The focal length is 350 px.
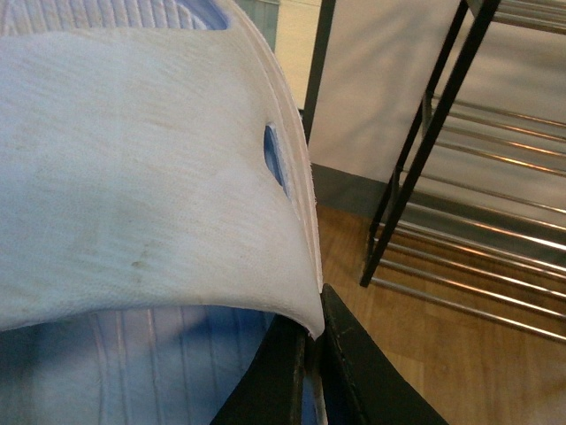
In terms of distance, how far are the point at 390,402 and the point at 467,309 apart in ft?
2.333

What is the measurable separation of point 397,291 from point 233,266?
0.688 metres

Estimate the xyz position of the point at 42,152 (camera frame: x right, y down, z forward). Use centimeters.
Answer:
(-4.4, -1.2, 6.4)

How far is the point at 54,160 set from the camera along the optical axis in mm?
63

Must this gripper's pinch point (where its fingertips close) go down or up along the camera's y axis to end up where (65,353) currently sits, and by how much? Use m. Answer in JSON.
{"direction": "down", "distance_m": 0.024}

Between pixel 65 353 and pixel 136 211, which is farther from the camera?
pixel 65 353

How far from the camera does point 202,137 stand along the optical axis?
0.235 ft

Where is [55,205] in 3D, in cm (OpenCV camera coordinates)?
(-4.0, -0.2, 6.1)

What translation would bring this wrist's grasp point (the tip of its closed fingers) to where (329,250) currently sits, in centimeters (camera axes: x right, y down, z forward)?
(9.0, 4.9, 65.2)

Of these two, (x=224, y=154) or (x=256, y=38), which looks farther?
(x=256, y=38)

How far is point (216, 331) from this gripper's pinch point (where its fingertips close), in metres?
0.034

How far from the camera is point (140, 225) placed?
2.42 inches

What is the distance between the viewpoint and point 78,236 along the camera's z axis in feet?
0.197

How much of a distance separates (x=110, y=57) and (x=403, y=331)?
0.667 m

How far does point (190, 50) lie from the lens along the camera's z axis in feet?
0.268

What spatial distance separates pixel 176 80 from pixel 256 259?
0.139 feet

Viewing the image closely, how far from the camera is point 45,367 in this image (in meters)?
0.117

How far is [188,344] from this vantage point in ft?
0.370

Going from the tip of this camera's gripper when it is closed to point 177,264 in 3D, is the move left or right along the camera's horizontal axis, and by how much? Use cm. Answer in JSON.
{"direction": "left", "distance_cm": 2.6}

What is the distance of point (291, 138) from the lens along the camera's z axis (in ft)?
0.317

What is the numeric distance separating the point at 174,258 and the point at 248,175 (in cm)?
2.4

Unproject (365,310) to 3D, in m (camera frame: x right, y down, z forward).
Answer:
(0.155, 0.177, 0.664)

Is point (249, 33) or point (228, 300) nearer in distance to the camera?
point (228, 300)

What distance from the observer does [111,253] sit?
5.9 cm
